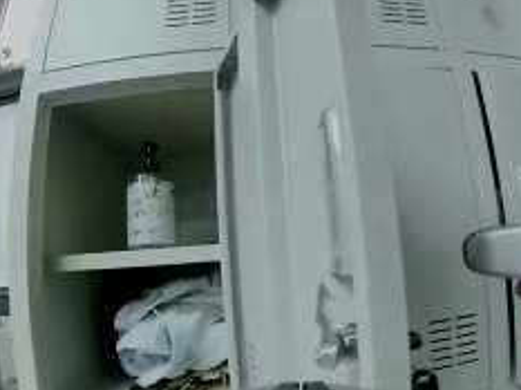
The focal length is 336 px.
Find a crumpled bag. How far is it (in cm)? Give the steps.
Position in the image: (171, 328)
Edge pixels: (162, 287), (182, 378)
Size in pixels = sqrt((182 - 162)^2 + (378 - 287)^2) = 93 px
Real size ≈ 13.5 cm
Distance from the camera = focal length * real size / size in pixels = 336 * 13.5 / 93 = 48.8 cm
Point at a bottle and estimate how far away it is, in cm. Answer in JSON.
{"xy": [152, 195], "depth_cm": 47.1}
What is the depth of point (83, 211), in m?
0.473
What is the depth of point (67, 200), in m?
0.432
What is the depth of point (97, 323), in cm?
52.7
